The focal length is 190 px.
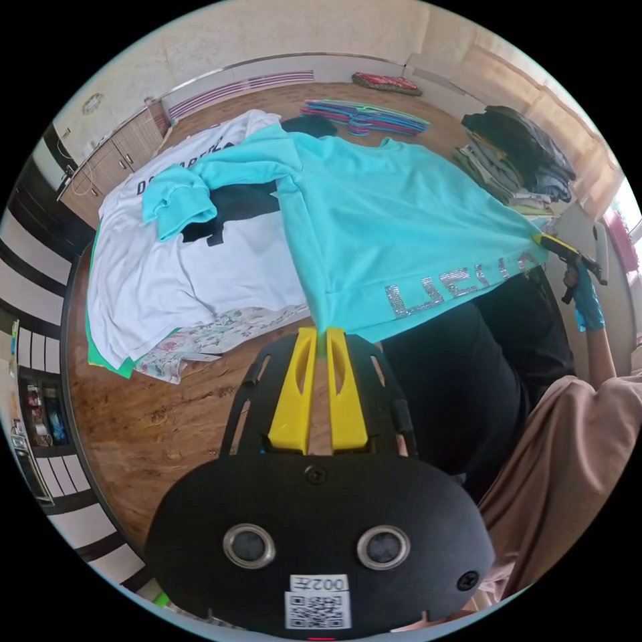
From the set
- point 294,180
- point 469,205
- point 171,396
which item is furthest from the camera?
point 171,396

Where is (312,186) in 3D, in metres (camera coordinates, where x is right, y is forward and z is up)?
(-0.017, 0.263, 0.232)

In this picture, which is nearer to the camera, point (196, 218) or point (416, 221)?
point (196, 218)

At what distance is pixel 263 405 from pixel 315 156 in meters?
0.540

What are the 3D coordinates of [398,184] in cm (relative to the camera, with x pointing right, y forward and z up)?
(18.2, 36.1, 34.4)

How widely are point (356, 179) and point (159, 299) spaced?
483 mm

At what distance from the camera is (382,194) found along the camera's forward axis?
0.342 meters

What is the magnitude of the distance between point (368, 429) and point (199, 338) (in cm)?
51.3

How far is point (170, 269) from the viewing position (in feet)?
0.810

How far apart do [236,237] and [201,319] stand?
164 mm

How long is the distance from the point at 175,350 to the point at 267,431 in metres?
0.527

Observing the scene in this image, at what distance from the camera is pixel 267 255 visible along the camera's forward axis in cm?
26.4

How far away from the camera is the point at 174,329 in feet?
1.040

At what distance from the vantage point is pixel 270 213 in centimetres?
25.8

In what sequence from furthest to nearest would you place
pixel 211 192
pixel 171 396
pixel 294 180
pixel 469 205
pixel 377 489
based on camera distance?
pixel 171 396, pixel 469 205, pixel 211 192, pixel 294 180, pixel 377 489

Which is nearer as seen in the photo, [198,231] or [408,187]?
[198,231]

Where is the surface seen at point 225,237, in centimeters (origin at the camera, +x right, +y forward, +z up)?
(-15.1, 25.2, 13.8)

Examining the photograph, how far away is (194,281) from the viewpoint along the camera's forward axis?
27.9cm

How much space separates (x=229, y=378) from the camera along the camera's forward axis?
847 mm

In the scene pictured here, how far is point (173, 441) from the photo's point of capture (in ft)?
2.472

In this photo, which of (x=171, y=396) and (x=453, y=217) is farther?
(x=171, y=396)

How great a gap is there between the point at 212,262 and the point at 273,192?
0.157 m

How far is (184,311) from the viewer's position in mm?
284
